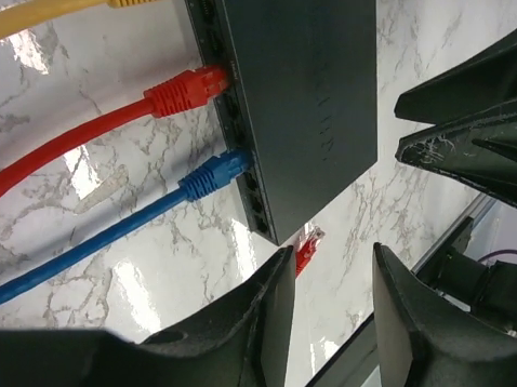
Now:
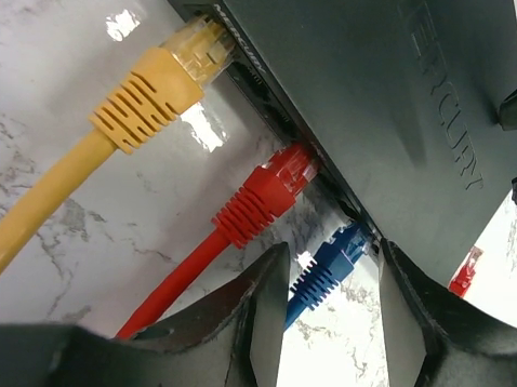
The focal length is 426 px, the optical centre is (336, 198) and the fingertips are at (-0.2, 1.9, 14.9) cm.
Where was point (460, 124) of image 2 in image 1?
[327, 107]
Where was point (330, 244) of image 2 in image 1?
[218, 157]
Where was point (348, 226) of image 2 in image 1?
[233, 150]
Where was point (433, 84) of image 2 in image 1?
[316, 68]
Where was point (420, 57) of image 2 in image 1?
[310, 45]
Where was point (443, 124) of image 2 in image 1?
[317, 100]
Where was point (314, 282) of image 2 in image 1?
[199, 179]
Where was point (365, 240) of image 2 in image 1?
[243, 163]
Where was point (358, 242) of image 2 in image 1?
[238, 164]
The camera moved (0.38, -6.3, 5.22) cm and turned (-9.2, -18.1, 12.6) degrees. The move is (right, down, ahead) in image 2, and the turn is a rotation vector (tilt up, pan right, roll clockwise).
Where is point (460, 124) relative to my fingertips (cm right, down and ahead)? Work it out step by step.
Same point in image 1: (327, 107)
Lens distortion: small
Without the rotation = (327, 107) rotated by (9.2, 18.1, -12.6) degrees = (437, 16)
Disparity in y = 16 - 124 = -108 px
Pixels from centre = 16 - 198 = -182 px
Depth = (focal length * move down - pixels from centre * move ahead) / disparity = (426 * (-6.3) - (-182) * 5.22) / (-108) = (-2683.8 - (-950.04)) / (-108) = -1733.76 / (-108) = 16.1 cm
Right of the camera = (x - centre x) * depth / focal length = (460 - 336) * 16.1 / 426 = 4.7 cm
Down from the camera = (y - centre y) * depth / focal length = (124 - 198) * 16.1 / 426 = -2.8 cm
Offset = (right, down, depth) - fingertips = (4.7, -2.8, 16.1) - (-0.2, 1.9, 14.9) = (4.9, -4.7, 1.2) cm
Is that point where the fingertips would close? no
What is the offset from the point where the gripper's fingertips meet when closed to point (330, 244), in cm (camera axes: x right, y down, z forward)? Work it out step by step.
Same point in image 1: (218, 157)
Lens distortion: small
Without the rotation = (218, 157) rotated by (9.2, 18.1, -12.6) degrees = (340, 101)
Disparity in y = 101 - 244 = -143 px
Pixels from centre = 101 - 198 = -97 px
Depth = (focal length * move down - pixels from centre * move ahead) / disparity = (426 * (-6.3) - (-97) * 5.22) / (-143) = (-2683.8 - (-506.34)) / (-143) = -2177.46 / (-143) = 15.2 cm
Right of the camera = (x - centre x) * depth / focal length = (330 - 336) * 15.2 / 426 = -0.2 cm
Down from the camera = (y - centre y) * depth / focal length = (244 - 198) * 15.2 / 426 = 1.6 cm
Offset = (right, down, depth) - fingertips = (-0.2, 1.6, 15.2) - (-0.2, 1.9, 14.9) = (0.0, -0.3, 0.3) cm
Is that point where the fingertips would close? yes
